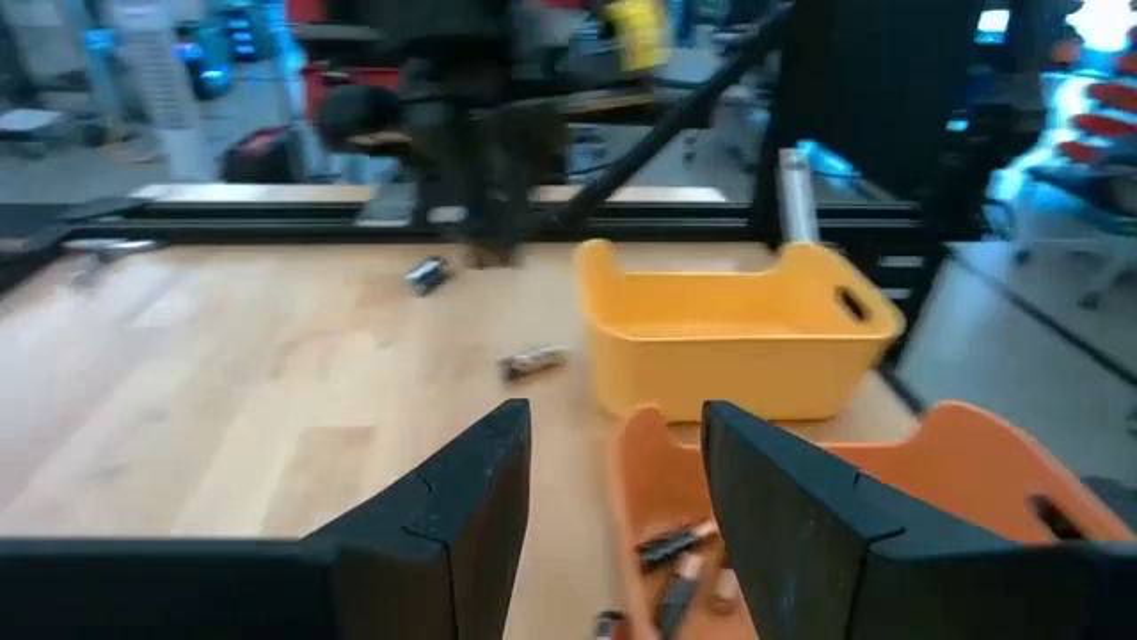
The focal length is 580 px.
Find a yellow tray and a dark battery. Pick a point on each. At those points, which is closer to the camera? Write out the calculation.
Yellow tray: at (768, 340), depth ≈ 34.6 cm
Dark battery: at (429, 274), depth ≈ 53.7 cm
Depths: 34.6 < 53.7
Closer to the camera: yellow tray
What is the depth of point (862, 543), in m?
0.059
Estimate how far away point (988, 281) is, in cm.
239.6
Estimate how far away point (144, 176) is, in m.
3.167
